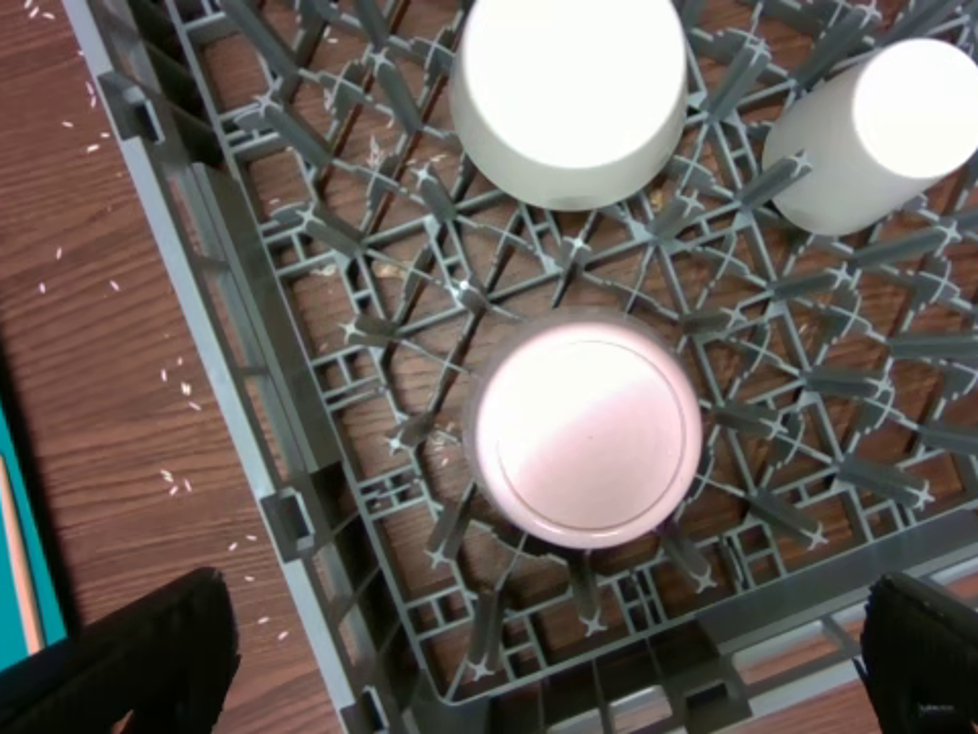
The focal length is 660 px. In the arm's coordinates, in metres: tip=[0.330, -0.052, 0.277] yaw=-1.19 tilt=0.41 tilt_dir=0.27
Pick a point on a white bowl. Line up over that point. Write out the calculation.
White bowl: pixel (573, 92)
Spot straight below the gripper: (527, 436)
Error right in the image ≈ 0.020 m
Error up in the image ≈ 0.146 m
Image right, in the arm's axes = (cos(yaw), sin(yaw)) = (cos(-1.19), sin(-1.19)) = (0.372, -0.928)
Image up, in the arm's axes = (-sin(yaw), cos(yaw)) = (0.928, 0.372)
Move = error right × image right + error up × image up = 0.020 × (0.372, -0.928) + 0.146 × (0.928, 0.372) = (0.143, 0.036) m
Target = tip + move = (0.330, -0.052) + (0.143, 0.036) = (0.473, -0.016) m
Length of the move = √(0.143² + 0.036²) = 0.147 m
Lined up already (within 0.02 m)? 0.147 ≥ 0.02, so no
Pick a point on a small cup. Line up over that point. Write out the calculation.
Small cup: pixel (879, 125)
Spot straight below the gripper: (527, 436)
Error right in the image ≈ 0.140 m
Error up in the image ≈ 0.126 m
Image right, in the arm's axes = (cos(yaw), sin(yaw)) = (cos(-1.19), sin(-1.19)) = (0.372, -0.928)
Image up, in the arm's axes = (-sin(yaw), cos(yaw)) = (0.928, 0.372)
Move = error right × image right + error up × image up = 0.140 × (0.372, -0.928) + 0.126 × (0.928, 0.372) = (0.169, -0.083) m
Target = tip + move = (0.330, -0.052) + (0.169, -0.083) = (0.499, -0.135) m
Length of the move = √(0.169² + (-0.083)²) = 0.188 m
Lined up already (within 0.02 m)? 0.188 ≥ 0.02, so no
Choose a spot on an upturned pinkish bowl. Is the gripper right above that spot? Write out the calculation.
Upturned pinkish bowl: pixel (589, 433)
Spot straight below the gripper: (527, 436)
Error right in the image ≈ 0.027 m
Error up in the image ≈ 0.001 m
Image right, in the arm's axes = (cos(yaw), sin(yaw)) = (cos(-1.19), sin(-1.19)) = (0.372, -0.928)
Image up, in the arm's axes = (-sin(yaw), cos(yaw)) = (0.928, 0.372)
Move = error right × image right + error up × image up = 0.027 × (0.372, -0.928) + 0.001 × (0.928, 0.372) = (0.011, -0.025) m
Target = tip + move = (0.330, -0.052) + (0.011, -0.025) = (0.341, -0.077) m
Length of the move = √(0.011² + (-0.025)²) = 0.027 m
Lined up (within 0.02 m)? 0.027 ≥ 0.02, so no
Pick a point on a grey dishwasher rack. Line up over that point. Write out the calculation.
Grey dishwasher rack: pixel (308, 551)
Spot straight below the gripper: (527, 436)
Error right in the image ≈ -0.095 m
Error up in the image ≈ -0.051 m
Image right, in the arm's axes = (cos(yaw), sin(yaw)) = (cos(-1.19), sin(-1.19)) = (0.372, -0.928)
Image up, in the arm's axes = (-sin(yaw), cos(yaw)) = (0.928, 0.372)
Move = error right × image right + error up × image up = -0.095 × (0.372, -0.928) + (-0.051) × (0.928, 0.372) = (-0.083, 0.069) m
Target = tip + move = (0.330, -0.052) + (-0.083, 0.069) = (0.247, 0.017) m
Length of the move = √((-0.083)² + 0.069²) = 0.108 m
Lined up already (within 0.02 m)? 0.108 ≥ 0.02, so no
